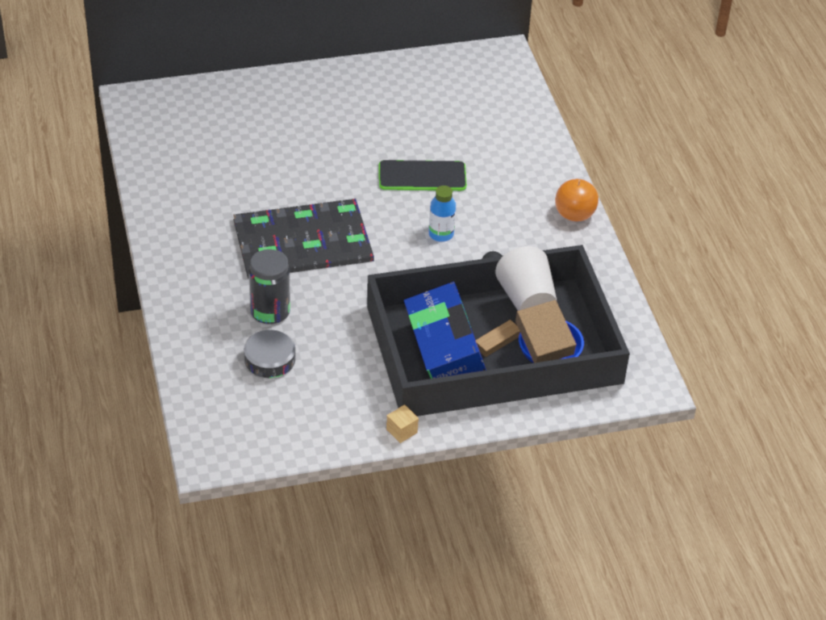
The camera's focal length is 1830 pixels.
Compute the depth of the box at x=545, y=332 in camera coordinates. 299 centimeters.
Does the can at x=269, y=353 appear closer to the camera than point x=572, y=463 in this picture? Yes.
Compare the depth of point x=370, y=163 and point x=15, y=56; which is closer to the camera? Point x=370, y=163.
Compute the depth of point x=308, y=31 in camera coordinates. 354 centimeters.
How far is it from the bottle at x=442, y=215 over to the box at x=545, y=332? 34 centimeters.
What's the depth of the bottle at x=442, y=215 in this frame? 320 centimeters.
Q: distance between the can at x=269, y=353 and point x=398, y=378? 23 centimeters.
I want to know how far point x=390, y=286 is from the camera. 310 centimeters.
